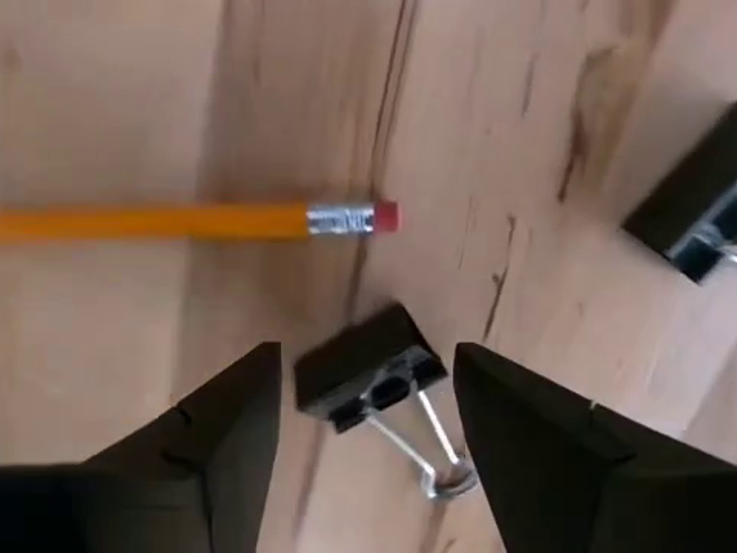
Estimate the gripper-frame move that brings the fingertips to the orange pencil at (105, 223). You'd move 6.2 cm to the left, 2.7 cm up and 1.7 cm forward.
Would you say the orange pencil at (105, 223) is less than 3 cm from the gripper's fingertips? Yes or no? no
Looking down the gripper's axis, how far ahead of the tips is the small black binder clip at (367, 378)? About 0.6 cm, forward only.
